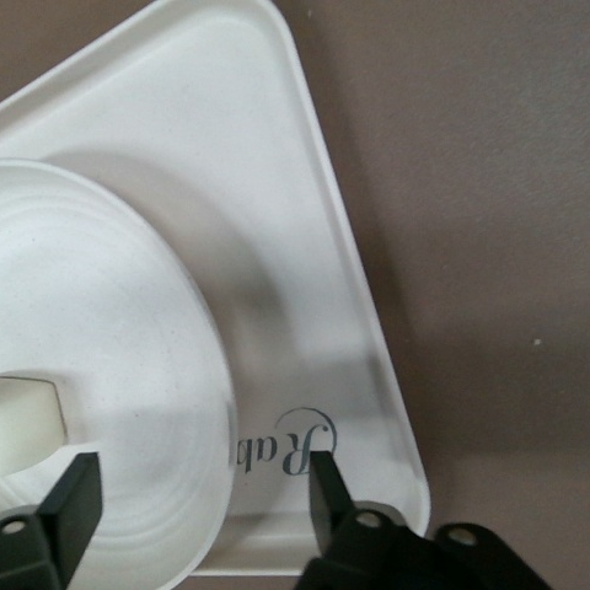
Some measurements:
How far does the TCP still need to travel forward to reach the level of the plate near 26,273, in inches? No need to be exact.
3 inches
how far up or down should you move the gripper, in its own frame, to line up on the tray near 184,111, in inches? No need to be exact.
up by 5 inches
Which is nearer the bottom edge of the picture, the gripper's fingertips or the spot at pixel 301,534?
the spot at pixel 301,534
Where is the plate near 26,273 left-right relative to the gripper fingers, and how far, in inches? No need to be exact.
left by 4 inches
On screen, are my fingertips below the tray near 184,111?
yes
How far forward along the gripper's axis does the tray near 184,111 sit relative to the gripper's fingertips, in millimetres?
35 millimetres
